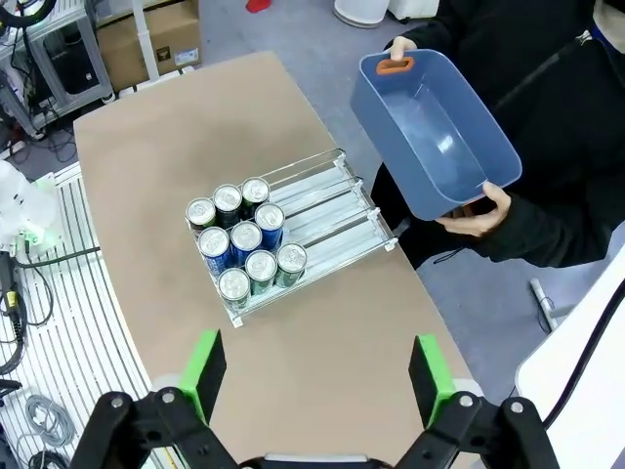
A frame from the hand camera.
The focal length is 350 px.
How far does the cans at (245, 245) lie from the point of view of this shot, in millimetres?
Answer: 566 mm
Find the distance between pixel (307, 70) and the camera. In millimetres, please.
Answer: 2027 mm
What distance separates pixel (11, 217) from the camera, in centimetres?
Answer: 62.4 cm
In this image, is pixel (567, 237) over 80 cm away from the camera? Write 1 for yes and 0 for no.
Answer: 0
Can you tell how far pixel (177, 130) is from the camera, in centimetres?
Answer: 77.7 cm
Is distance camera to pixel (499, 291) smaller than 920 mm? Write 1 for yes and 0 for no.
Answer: 0
